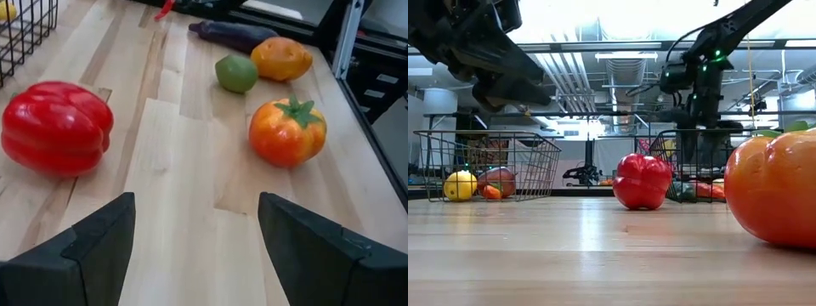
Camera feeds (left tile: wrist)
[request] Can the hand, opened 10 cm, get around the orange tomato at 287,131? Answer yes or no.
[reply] yes
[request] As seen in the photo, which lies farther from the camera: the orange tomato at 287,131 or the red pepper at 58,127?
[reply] orange tomato
